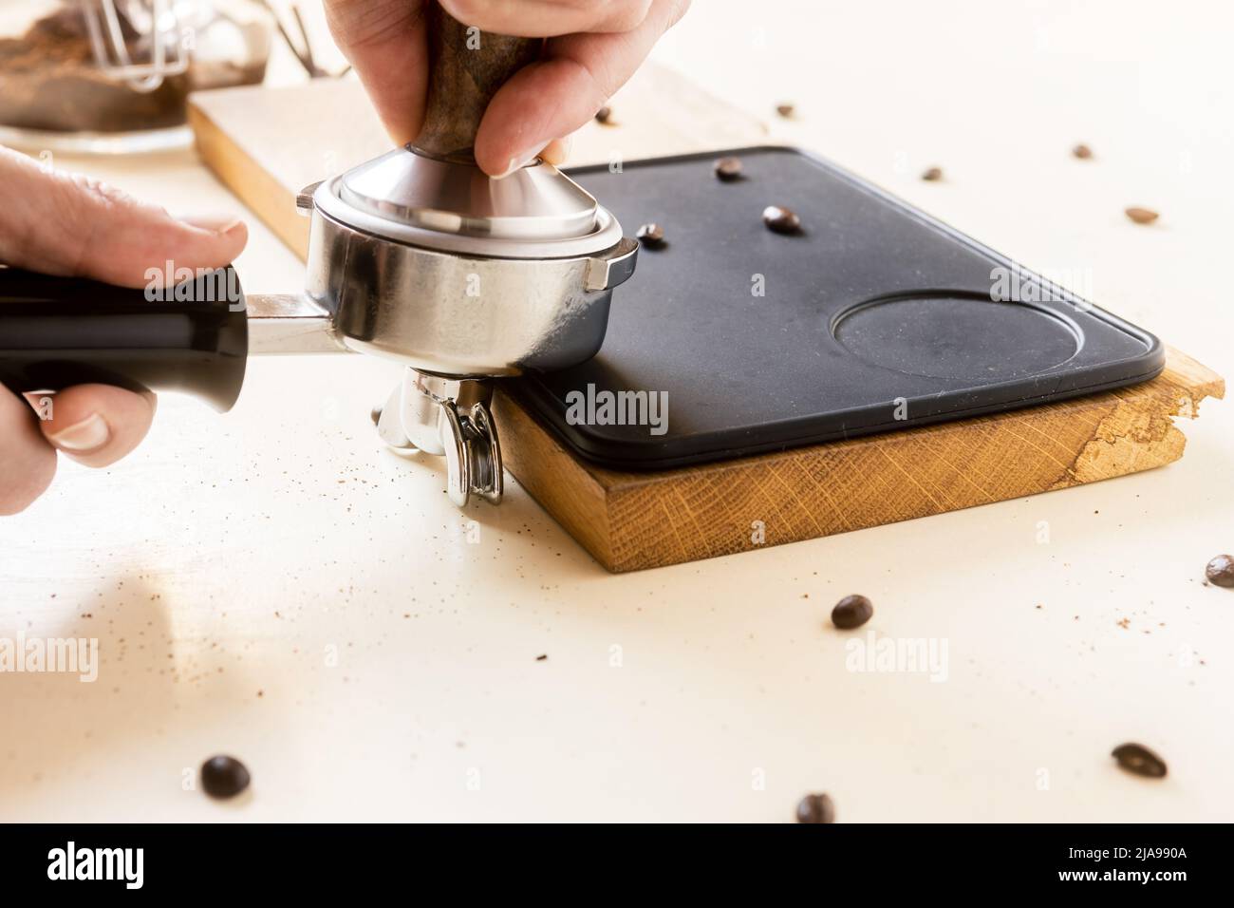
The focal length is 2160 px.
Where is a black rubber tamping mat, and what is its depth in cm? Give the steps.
Location: (813, 320)
Edge pixels: (521, 379), (1158, 340)
Span in the image = sqrt((1158 - 521)^2 + (379 - 340)^2) = 638 px
Actual span: about 14.5 cm
Distance = focal length * actual span / span in the image = 2160 * 14.5 / 638 = 49.1 cm
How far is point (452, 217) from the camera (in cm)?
42.0
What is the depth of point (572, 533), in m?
0.454
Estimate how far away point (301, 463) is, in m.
0.478
